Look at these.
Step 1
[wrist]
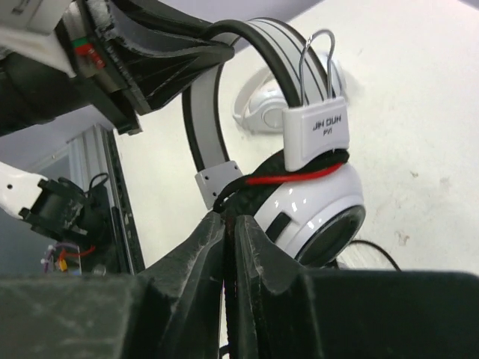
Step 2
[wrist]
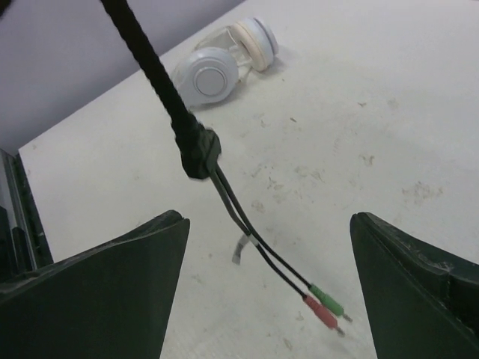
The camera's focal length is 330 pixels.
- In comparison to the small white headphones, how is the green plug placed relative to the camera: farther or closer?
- Closer.
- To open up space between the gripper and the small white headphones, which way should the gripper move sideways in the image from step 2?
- Right.
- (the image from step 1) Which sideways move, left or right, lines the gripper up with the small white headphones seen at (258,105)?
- Right.
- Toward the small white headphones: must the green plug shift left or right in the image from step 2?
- Left.
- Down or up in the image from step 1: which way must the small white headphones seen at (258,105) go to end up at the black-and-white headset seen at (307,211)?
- Down.
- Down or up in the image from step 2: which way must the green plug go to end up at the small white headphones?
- Up.
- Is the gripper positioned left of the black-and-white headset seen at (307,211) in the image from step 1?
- Yes.
